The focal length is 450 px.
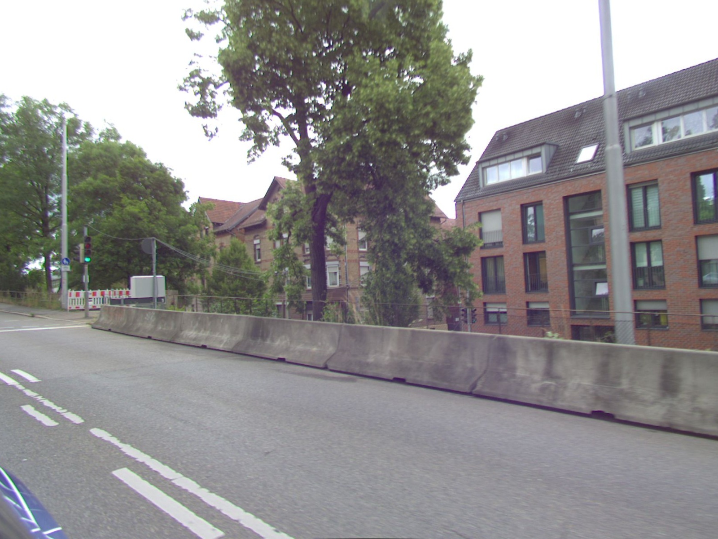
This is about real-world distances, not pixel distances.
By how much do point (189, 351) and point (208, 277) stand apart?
1825 cm

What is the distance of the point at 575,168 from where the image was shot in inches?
927

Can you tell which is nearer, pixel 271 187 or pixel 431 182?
pixel 431 182

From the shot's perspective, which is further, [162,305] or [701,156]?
[701,156]

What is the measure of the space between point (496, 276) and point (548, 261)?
142 inches

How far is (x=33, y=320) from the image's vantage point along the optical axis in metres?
25.3

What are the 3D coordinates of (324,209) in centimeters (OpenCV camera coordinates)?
(-101, -171, 1327)

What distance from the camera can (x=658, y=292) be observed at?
20493mm

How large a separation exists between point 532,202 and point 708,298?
948 cm

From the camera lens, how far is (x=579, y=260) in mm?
24892

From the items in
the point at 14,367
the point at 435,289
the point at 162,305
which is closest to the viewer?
the point at 14,367

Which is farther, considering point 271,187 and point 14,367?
point 271,187

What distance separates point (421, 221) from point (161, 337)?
788 cm

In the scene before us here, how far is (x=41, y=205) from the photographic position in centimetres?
3655

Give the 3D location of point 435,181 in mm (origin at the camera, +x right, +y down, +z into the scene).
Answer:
(2751, -3058, 15850)

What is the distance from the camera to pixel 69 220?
2799cm

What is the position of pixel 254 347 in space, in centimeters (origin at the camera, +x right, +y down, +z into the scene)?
(-226, 165, 980)

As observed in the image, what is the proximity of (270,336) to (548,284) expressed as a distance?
19.5 metres

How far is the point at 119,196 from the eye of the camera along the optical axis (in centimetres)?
2831

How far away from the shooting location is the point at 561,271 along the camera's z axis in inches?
940

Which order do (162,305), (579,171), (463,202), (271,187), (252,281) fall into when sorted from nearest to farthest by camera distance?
(162,305) < (579,171) < (252,281) < (463,202) < (271,187)

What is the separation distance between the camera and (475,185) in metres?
29.2

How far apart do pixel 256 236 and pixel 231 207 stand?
13.4 metres
